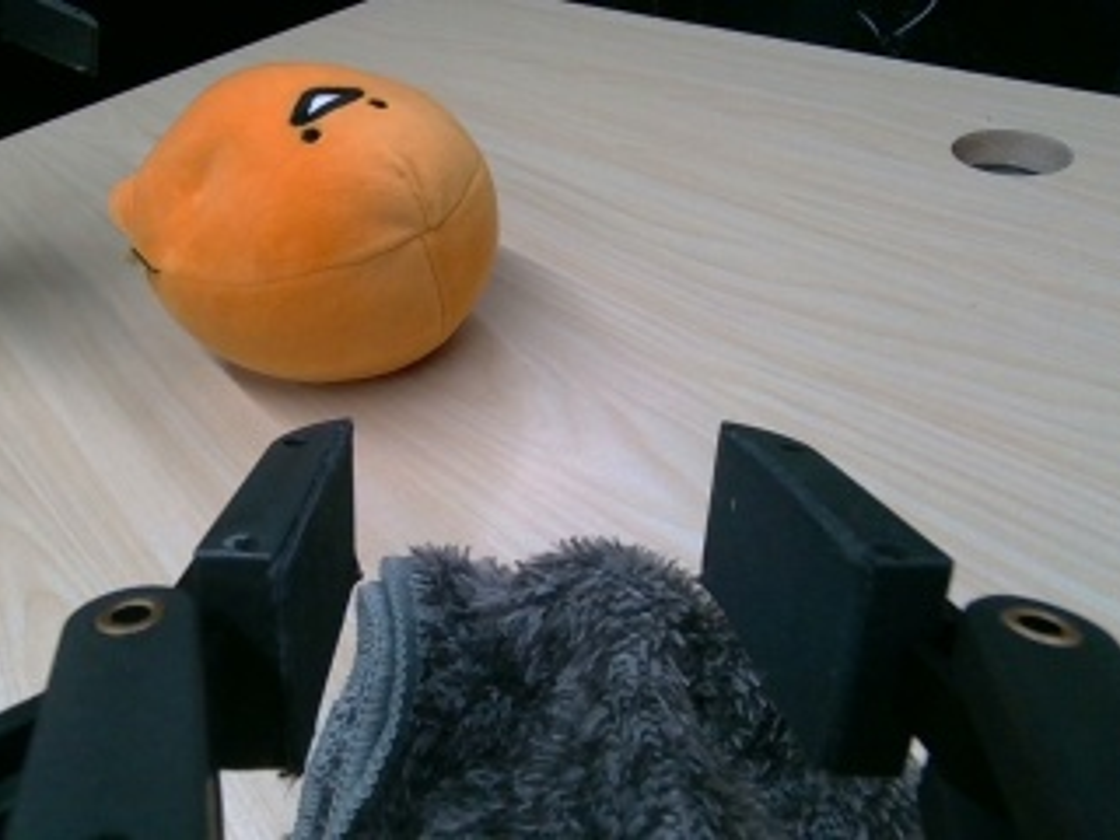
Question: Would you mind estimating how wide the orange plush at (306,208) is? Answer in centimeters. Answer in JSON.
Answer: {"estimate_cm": 11.7}

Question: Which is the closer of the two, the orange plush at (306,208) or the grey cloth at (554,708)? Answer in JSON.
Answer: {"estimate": "grey cloth"}

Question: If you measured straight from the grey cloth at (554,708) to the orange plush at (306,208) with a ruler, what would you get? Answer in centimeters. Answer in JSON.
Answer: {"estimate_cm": 16.8}

